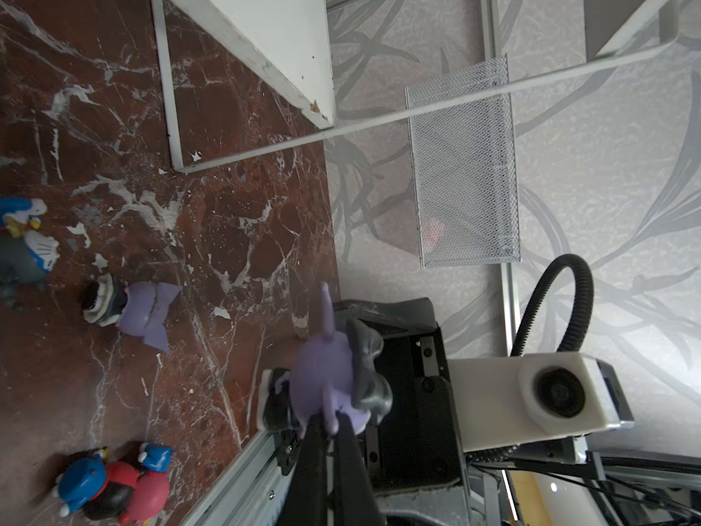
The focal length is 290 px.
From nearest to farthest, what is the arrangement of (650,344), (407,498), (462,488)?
(407,498) < (462,488) < (650,344)

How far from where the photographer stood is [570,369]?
0.498 feet

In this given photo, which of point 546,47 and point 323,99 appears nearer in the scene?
point 323,99

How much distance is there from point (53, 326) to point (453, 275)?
69.0 centimetres

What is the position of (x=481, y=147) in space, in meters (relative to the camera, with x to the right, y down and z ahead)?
(0.276, -0.229, 0.646)

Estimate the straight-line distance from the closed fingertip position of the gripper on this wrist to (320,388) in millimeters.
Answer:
13

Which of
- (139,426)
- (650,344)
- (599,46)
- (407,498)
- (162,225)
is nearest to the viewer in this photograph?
(407,498)

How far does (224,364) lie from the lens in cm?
31.8

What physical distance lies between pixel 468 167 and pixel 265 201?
1.506 feet

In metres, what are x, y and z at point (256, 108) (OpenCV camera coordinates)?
(-0.137, -0.209, 0.419)

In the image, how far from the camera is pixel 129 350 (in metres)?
0.219

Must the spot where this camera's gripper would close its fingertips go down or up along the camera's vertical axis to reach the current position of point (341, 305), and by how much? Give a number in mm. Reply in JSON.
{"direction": "up", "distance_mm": 31}

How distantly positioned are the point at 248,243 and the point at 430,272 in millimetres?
481

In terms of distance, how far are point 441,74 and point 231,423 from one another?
0.740 m

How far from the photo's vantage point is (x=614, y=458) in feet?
2.041

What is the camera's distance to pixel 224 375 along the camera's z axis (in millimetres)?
315

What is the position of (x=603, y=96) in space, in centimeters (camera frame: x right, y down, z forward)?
(48.6, -30.1, 60.3)

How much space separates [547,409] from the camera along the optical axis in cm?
15.4

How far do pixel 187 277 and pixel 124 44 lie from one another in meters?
0.190

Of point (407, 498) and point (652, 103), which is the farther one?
point (652, 103)

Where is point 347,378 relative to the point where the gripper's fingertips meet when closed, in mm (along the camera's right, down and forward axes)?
(6, -15, 4)

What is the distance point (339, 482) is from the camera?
0.066m

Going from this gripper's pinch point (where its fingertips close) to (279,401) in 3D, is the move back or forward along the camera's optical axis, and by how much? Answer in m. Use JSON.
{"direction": "forward", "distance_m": 0.018}

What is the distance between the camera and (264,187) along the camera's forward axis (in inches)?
16.71

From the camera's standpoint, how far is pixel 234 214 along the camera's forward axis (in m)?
0.352

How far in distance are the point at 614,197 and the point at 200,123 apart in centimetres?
74.8

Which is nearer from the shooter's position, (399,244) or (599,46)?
(599,46)
